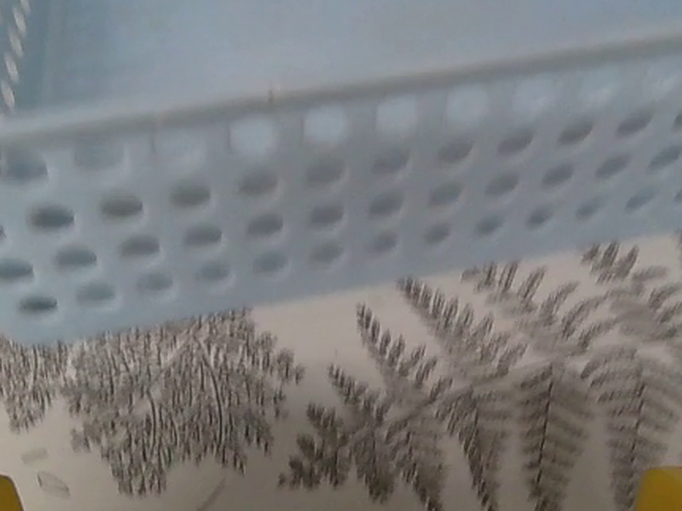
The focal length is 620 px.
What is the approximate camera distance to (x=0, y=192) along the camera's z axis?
11.5 cm

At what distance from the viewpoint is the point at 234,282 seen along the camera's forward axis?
6.40 inches

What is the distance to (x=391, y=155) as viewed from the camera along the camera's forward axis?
0.133 metres

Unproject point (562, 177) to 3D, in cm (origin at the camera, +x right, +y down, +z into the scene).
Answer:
(5.5, -1.9, 15.5)

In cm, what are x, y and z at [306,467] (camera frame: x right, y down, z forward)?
(-0.9, 5.2, 14.9)

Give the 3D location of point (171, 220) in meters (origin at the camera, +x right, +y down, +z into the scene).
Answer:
(-0.037, -0.008, 0.134)

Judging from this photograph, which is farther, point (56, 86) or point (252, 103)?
point (56, 86)

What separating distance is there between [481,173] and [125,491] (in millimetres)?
114

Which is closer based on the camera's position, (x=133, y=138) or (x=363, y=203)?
(x=133, y=138)

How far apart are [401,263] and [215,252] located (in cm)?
5.3

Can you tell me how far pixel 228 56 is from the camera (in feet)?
0.796

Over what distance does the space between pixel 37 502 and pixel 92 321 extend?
4.6cm

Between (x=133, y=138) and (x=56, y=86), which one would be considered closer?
(x=133, y=138)

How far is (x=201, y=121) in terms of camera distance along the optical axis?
0.364 ft

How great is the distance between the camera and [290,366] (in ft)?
0.545

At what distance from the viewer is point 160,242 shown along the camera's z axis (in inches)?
5.52

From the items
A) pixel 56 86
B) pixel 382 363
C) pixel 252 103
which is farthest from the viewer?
pixel 56 86

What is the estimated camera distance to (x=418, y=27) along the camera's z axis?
0.255 meters

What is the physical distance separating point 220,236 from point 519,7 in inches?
7.40

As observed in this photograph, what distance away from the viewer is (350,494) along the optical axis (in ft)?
0.477

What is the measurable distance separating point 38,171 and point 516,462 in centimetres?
12.5

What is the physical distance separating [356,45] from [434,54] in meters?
0.031

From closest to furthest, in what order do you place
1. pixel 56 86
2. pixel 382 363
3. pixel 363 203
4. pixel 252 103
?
pixel 252 103
pixel 363 203
pixel 382 363
pixel 56 86
